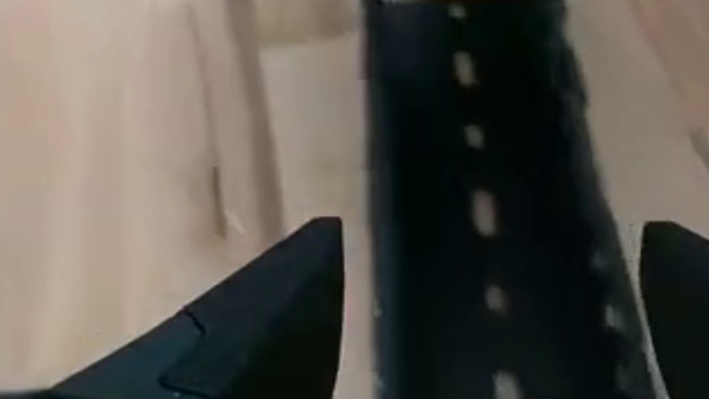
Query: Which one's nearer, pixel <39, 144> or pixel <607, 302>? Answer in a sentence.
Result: Looking at pixel <39, 144> and pixel <607, 302>, what sits nearer the lens is pixel <607, 302>.
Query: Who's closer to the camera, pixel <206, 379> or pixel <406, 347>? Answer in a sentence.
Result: Of pixel <206, 379> and pixel <406, 347>, nearest the camera position is pixel <206, 379>.
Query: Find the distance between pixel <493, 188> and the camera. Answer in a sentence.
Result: The distance from the camera to pixel <493, 188> comes out to 0.202 m.
